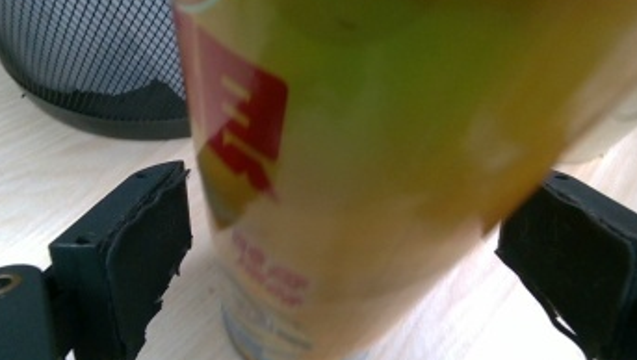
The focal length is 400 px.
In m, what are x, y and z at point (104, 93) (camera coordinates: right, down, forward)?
(-0.108, -0.043, 0.199)

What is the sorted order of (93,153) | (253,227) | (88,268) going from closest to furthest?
(88,268) → (253,227) → (93,153)

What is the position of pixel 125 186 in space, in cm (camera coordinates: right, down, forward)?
(-4.0, 0.1, 8.3)

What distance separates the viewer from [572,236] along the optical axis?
0.077m

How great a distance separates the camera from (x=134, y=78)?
0.192m

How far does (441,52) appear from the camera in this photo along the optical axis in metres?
0.046

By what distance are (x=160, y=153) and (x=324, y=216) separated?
0.551 ft

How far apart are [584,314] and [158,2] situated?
0.174 m

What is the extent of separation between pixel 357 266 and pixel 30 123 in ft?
0.714

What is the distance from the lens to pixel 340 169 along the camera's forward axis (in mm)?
63

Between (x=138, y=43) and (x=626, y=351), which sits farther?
(x=138, y=43)

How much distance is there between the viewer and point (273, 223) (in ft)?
0.261

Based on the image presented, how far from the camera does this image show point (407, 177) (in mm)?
63

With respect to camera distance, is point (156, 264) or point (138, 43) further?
point (138, 43)

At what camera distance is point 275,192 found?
0.072 meters

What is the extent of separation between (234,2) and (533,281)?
8.1 cm

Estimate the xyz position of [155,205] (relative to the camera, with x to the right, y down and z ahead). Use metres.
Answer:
(-0.032, 0.005, 0.078)

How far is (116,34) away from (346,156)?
0.158 m

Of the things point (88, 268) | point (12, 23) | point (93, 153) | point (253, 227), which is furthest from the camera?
point (93, 153)

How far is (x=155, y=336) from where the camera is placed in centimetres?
16.5

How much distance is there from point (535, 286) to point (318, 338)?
60 mm

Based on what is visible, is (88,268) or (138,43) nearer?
(88,268)

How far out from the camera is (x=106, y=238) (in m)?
0.065
